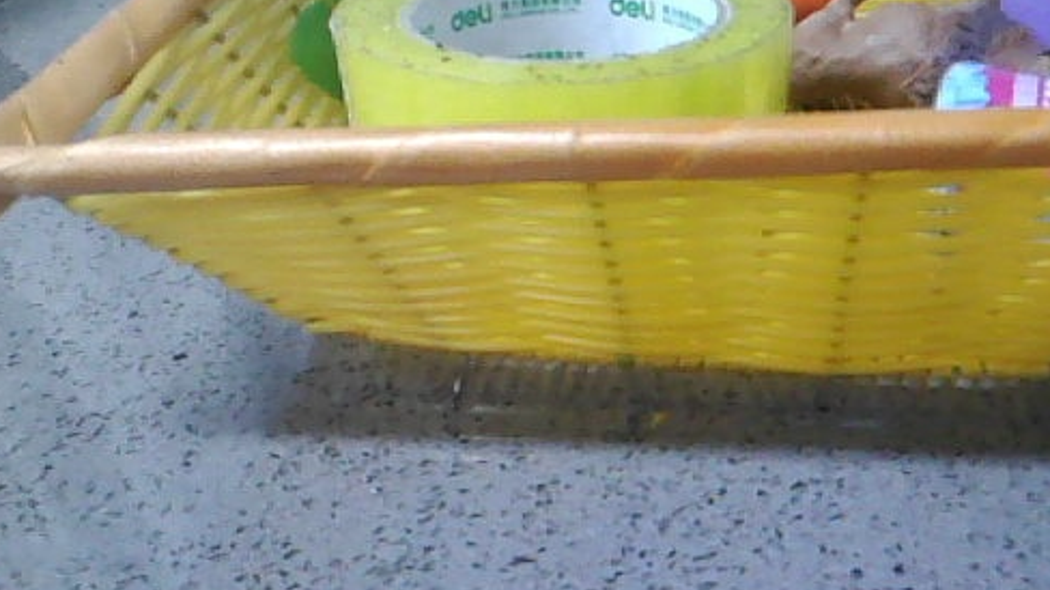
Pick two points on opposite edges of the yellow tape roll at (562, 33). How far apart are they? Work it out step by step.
Physical size ≈ 10.5 cm
Edge pixels: (337, 43), (790, 28)
Size in pixels = √((790 - 337)² + (43 - 28)²) = 453 px
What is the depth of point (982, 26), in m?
0.307
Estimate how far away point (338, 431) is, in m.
0.224
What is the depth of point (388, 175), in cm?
17.0
